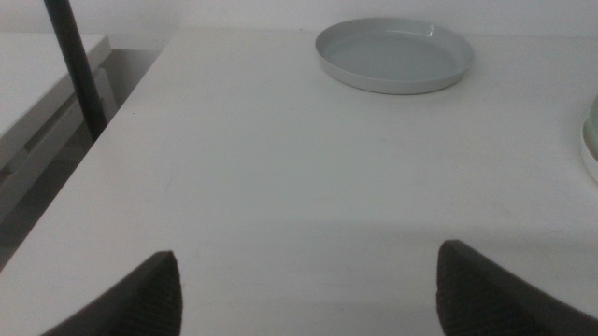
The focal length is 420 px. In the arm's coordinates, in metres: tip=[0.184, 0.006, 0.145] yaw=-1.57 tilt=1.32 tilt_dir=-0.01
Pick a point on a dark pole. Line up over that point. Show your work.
Dark pole: at (72, 56)
Where the gripper would land: below the image
Error right in the image ~ -0.199 m
Error up in the image ~ 0.284 m
Image right, in the arm's axes = (cos(yaw), sin(yaw)) = (cos(-1.57), sin(-1.57)) = (0.001, -1.000)
Image up, in the arm's axes = (-sin(yaw), cos(yaw)) = (1.000, 0.001)
Move = error right * image right + error up * image up = -0.199 * (0.001, -1.000) + 0.284 * (1.000, 0.001) = (0.284, 0.199) m
Target = tip + move = (0.184, 0.006) + (0.284, 0.199) = (0.468, 0.205) m
Distance to move = sqrt(0.284**2 + 0.199**2) = 0.347 m
Lined up already (within 0.02 m)? 0.347 >= 0.02, so no
